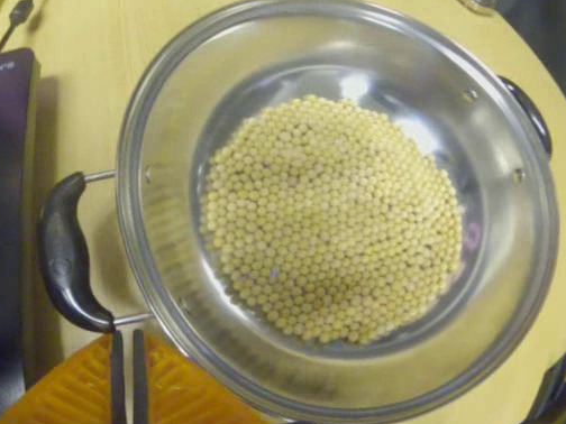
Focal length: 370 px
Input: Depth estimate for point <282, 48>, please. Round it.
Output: 23 cm
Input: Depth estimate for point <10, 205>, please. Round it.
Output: 14 cm
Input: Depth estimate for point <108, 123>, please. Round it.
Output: 23 cm
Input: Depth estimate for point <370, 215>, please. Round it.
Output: 25 cm
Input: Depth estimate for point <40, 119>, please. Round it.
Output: 22 cm
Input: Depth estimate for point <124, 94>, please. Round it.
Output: 25 cm
